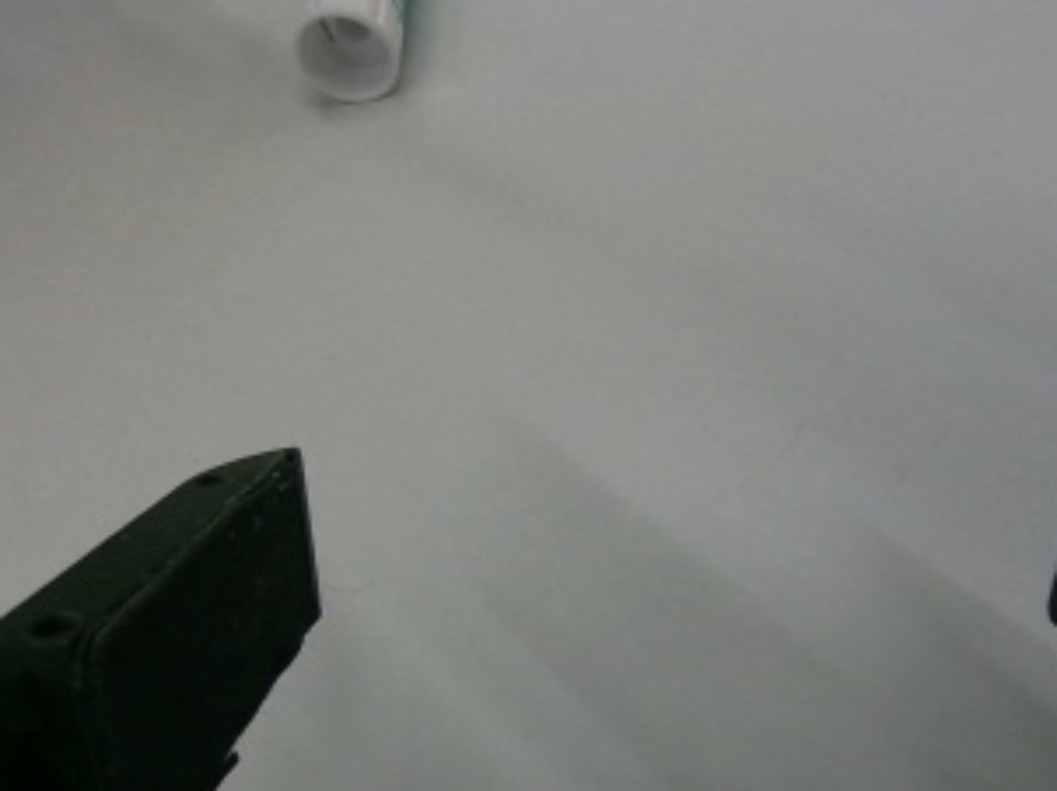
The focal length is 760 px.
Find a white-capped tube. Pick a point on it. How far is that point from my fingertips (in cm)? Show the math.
Where the fingertips would meet: pixel (671, 463), depth ≈ 11.2 cm
White-capped tube: pixel (362, 50), depth ≈ 18.5 cm
Ahead = object depth - fingertip depth = 18.5 - 11.2 = 7.3 cm
Right of the fingertips ≈ -7.0 cm
Down from the fingertips ≈ -9.7 cm
Total distance = √(ahead² + right² + down²) = √(7.3² + (-7.0)² + (-9.7)²) = 14.0 cm
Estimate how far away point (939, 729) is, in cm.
10.9
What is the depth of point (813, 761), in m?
0.11
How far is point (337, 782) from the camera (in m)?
0.12
